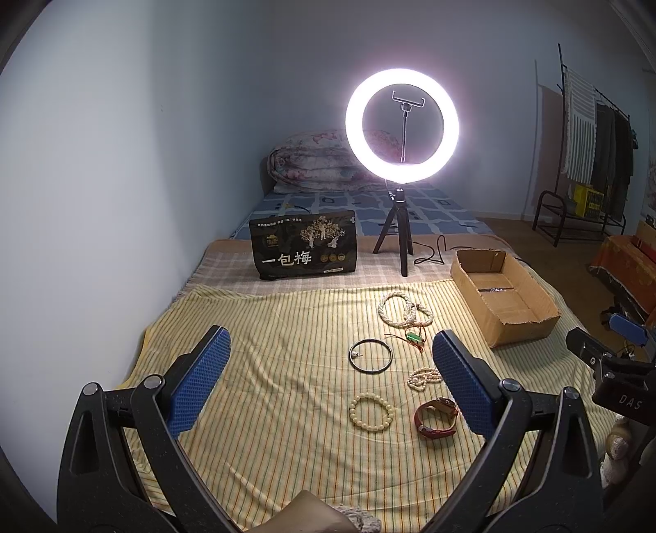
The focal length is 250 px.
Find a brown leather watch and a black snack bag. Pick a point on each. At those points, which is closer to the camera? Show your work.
Brown leather watch: pixel (443, 404), depth ≈ 27.2 cm
Black snack bag: pixel (290, 245), depth ≈ 55.7 cm
Depths: 27.2 < 55.7
Closer to the camera: brown leather watch
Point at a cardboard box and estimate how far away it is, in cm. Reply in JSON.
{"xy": [511, 308], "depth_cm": 43.3}
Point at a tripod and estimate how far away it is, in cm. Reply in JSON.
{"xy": [399, 208], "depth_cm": 56.8}
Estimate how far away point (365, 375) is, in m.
0.347
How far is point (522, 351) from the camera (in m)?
0.337
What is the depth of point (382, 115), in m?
1.528
